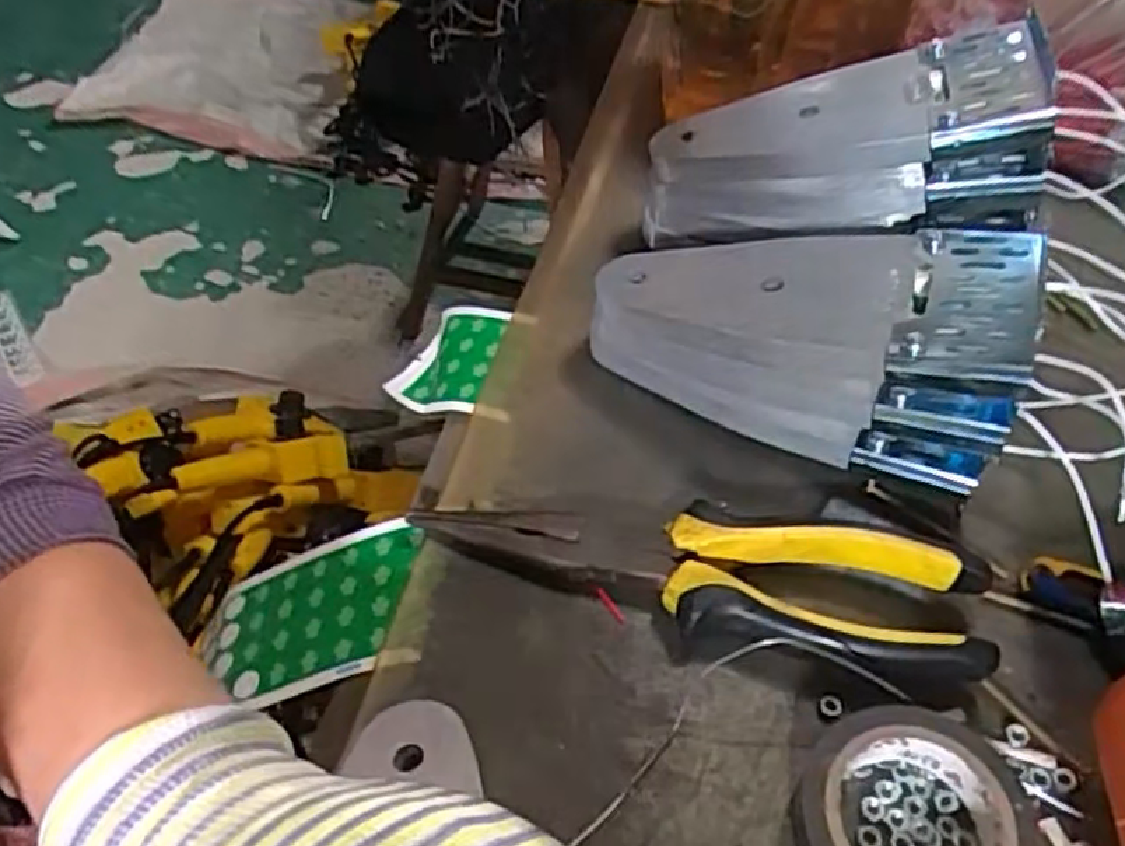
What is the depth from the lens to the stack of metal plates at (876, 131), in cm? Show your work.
Edges: (649, 144), (1054, 118)
Physical span parallel to the image plane ≈ 17.7 cm
Span in the image = sqrt((1054 - 649)^2 + (144 - 118)^2) = 406 px
Focal length ≈ 960 px
Distance from the camera = focal length * physical span / span in the image = 960 * 17.7 / 406 = 41.9 cm
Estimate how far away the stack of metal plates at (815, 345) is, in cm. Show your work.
Edges: (588, 345), (1033, 358)
Physical span parallel to the image plane ≈ 17.1 cm
Span in the image = sqrt((1033 - 588)^2 + (358 - 345)^2) = 445 px
Distance from the camera = focal length * physical span / span in the image = 960 * 17.1 / 445 = 36.9 cm
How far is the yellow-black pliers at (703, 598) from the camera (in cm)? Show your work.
Edges: (408, 518), (991, 571)
Physical span parallel to the image plane ≈ 19.7 cm
Span in the image = sqrt((991 - 408)^2 + (571 - 518)^2) = 585 px
Distance from the camera = focal length * physical span / span in the image = 960 * 19.7 / 585 = 32.3 cm
